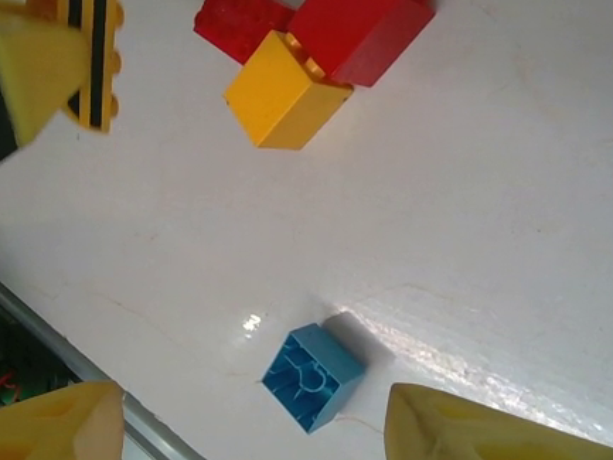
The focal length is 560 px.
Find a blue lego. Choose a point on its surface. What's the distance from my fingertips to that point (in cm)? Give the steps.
Where the fingertips would meet: pixel (254, 408), depth ~ 9.4 cm
Blue lego: pixel (309, 377), depth ~ 24.8 cm
Forward = object depth - fingertip depth = 24.8 - 9.4 = 15.4 cm
Right of the fingertips ~ 2.7 cm
Down from the fingertips ~ 4.1 cm
Straight-line distance = sqrt(forward**2 + right**2 + down**2) = sqrt(15.4**2 + 2.7**2 + 4.1**2) = 16.2 cm
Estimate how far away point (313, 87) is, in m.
0.219
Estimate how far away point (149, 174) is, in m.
0.336
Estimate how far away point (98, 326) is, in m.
0.383
